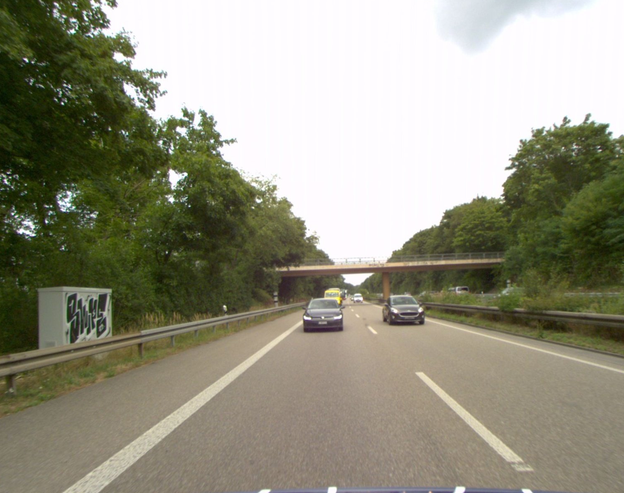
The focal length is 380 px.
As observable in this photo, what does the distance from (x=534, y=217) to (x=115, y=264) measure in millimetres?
57848

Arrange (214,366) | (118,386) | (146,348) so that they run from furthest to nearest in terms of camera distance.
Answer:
(146,348)
(214,366)
(118,386)

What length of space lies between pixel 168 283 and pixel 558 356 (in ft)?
55.3

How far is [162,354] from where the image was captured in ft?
37.2

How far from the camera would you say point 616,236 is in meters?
31.0

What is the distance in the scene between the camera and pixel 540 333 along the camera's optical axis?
469 inches

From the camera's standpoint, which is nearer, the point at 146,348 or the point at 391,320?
the point at 146,348

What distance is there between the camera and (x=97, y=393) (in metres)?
6.93

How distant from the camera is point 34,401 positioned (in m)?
6.27

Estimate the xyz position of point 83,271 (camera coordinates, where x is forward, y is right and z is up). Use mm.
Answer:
(13840, -8018, -952)

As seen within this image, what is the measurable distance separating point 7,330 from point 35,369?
20.1 feet

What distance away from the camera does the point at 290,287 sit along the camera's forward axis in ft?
211

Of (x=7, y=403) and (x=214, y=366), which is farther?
(x=214, y=366)

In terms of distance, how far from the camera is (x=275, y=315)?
29787 mm

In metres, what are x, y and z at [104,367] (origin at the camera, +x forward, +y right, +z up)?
(9.16, -5.02, -2.97)

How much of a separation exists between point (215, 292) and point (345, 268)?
33672mm

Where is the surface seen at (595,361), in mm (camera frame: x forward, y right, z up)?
(7849, 6373, -2557)

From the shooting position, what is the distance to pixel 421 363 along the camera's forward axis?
827 cm

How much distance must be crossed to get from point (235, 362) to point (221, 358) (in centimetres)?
101

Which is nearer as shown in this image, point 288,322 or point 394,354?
point 394,354

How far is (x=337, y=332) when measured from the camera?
51.7ft

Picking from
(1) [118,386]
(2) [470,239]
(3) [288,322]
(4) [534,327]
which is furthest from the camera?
(2) [470,239]

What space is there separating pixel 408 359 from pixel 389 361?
20.2 inches
